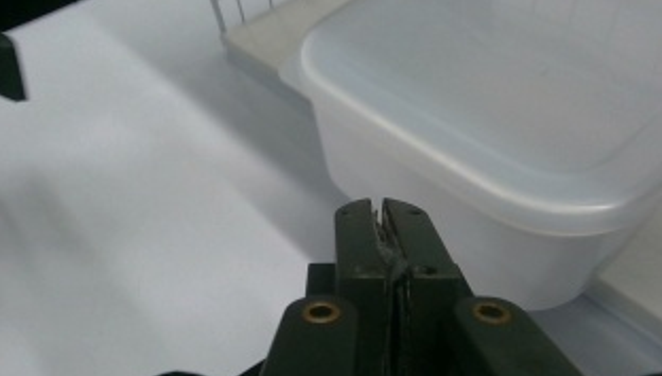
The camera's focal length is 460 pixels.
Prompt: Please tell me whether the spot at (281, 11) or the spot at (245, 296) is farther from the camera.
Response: I'd go with the spot at (281, 11).

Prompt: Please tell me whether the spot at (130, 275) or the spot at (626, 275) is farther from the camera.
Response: I'd go with the spot at (130, 275).

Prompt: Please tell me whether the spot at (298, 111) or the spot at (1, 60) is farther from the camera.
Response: I'd go with the spot at (298, 111).

